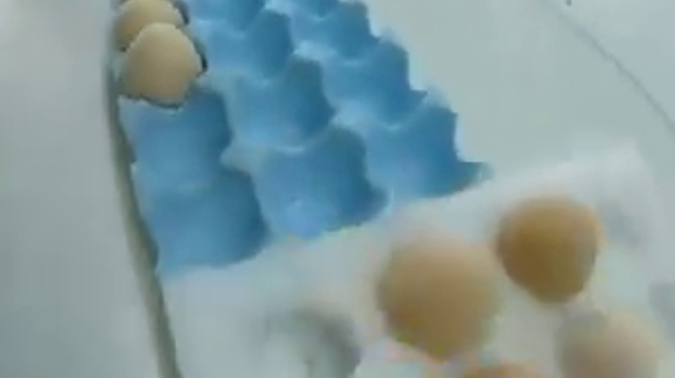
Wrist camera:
<question>How wide must the gripper open to fit around the smooth tan egg at pixel [437, 291]? Reply in plain English.</question>
<answer>Approximately 4.1cm.</answer>
